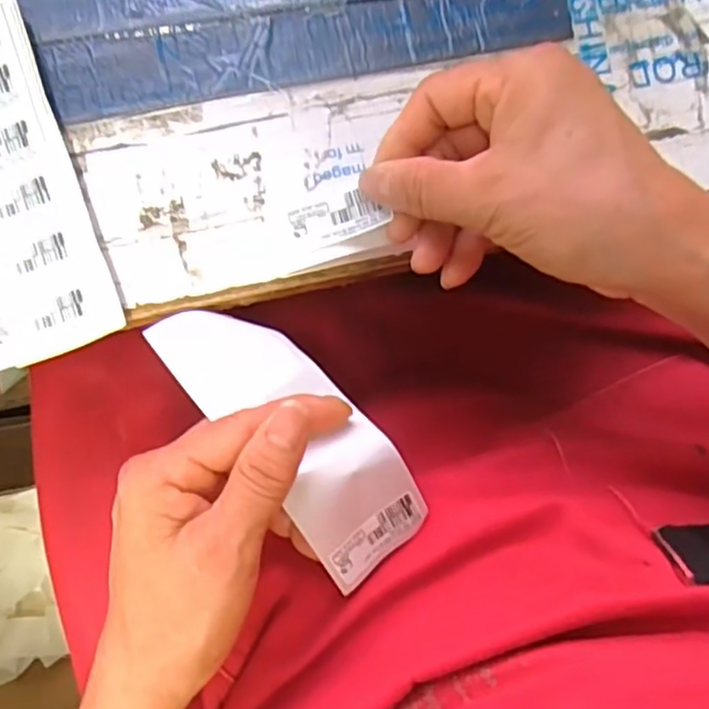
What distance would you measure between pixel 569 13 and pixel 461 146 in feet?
0.381

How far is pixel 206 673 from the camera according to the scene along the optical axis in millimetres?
228

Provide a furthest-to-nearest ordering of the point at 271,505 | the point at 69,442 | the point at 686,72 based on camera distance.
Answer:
1. the point at 69,442
2. the point at 686,72
3. the point at 271,505

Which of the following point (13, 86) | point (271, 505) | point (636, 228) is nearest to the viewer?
point (636, 228)

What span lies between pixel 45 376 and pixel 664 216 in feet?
1.078

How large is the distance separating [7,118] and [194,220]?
88 mm

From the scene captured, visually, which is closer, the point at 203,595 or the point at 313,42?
the point at 203,595

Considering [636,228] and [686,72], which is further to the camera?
[686,72]

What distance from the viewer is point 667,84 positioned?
31.9cm

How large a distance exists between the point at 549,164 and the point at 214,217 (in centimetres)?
15.4

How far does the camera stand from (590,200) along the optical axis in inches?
8.31

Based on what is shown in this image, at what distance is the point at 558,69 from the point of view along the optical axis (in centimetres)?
22.3

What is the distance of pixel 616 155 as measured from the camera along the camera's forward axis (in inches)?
8.31

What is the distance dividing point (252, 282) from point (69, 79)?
0.124 meters

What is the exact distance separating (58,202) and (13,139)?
33mm

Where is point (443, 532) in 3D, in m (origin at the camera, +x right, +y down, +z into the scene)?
(0.038, 0.077, 0.281)

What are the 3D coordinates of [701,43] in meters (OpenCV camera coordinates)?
(0.171, -0.153, 0.321)

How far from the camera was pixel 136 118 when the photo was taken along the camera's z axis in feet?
0.981

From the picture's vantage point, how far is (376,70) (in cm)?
30.9

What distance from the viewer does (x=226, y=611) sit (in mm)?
227

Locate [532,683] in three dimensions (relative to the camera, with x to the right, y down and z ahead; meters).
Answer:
(0.060, 0.112, 0.221)

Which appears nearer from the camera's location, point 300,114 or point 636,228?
point 636,228

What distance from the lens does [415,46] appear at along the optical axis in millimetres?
310
